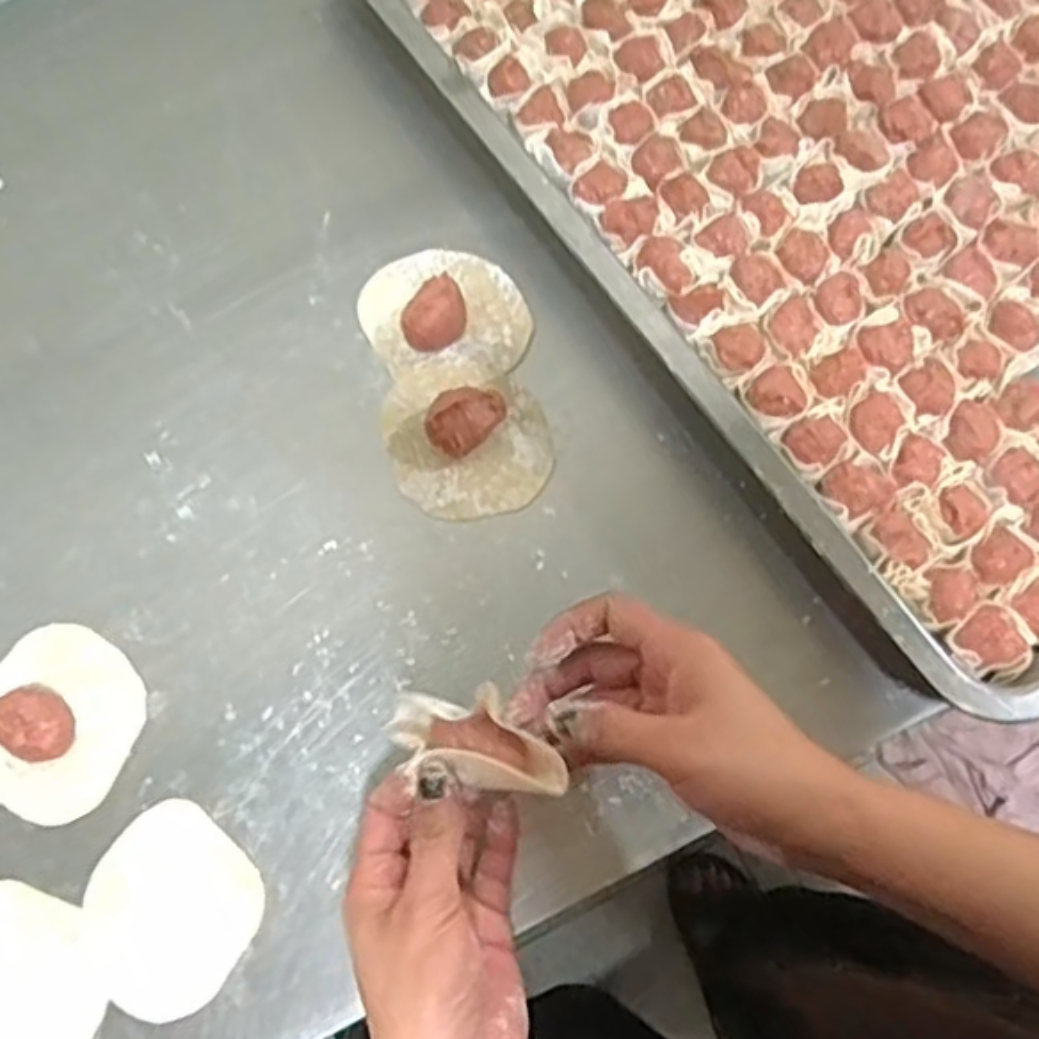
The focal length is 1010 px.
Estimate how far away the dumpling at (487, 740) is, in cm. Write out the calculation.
Endpoints: (402, 769), (567, 766)
Physical size ≈ 6.5 cm
Apparent size = √((567 − 402)² + (769 − 766)²) = 165 px
Distance from the camera = focal length × physical size / apparent size = 1010 × 6.5 / 165 = 39.8 cm
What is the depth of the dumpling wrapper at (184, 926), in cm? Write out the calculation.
Endpoints: (108, 998), (249, 857)
Physical size ≈ 8.9 cm
Apparent size = √((249 − 108)² + (998 − 857)²) = 199 px
Distance from the camera = focal length × physical size / apparent size = 1010 × 8.9 / 199 = 45.2 cm
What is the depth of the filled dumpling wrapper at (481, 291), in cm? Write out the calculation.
Endpoints: (356, 312), (530, 312)
Physical size ≈ 9.0 cm
Apparent size = 530 − 356 = 174 px
Distance from the camera = focal length × physical size / apparent size = 1010 × 9.0 / 174 = 52.2 cm
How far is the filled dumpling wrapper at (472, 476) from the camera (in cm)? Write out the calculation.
Endpoints: (383, 439), (553, 439)
Physical size ≈ 8.4 cm
Apparent size = 553 − 383 = 170 px
Distance from the camera = focal length × physical size / apparent size = 1010 × 8.4 / 170 = 49.9 cm
